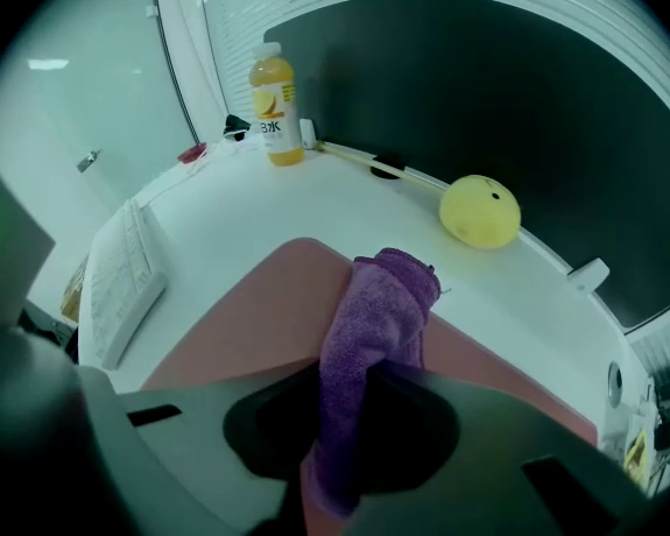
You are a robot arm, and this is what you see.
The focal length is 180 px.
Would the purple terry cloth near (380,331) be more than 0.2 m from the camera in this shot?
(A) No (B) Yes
A
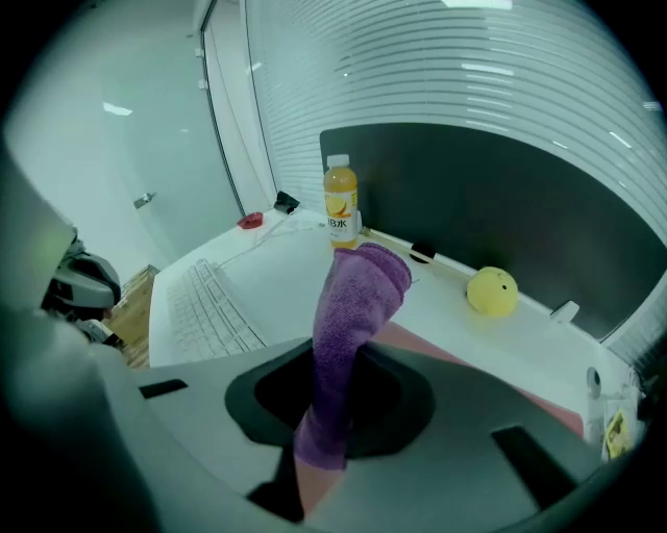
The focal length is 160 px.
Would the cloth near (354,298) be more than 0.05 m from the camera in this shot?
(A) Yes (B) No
A
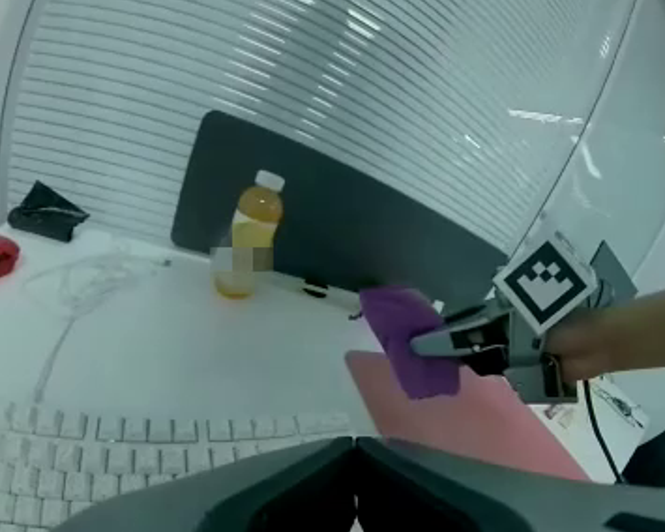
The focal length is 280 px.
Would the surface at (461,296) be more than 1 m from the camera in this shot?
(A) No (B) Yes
A
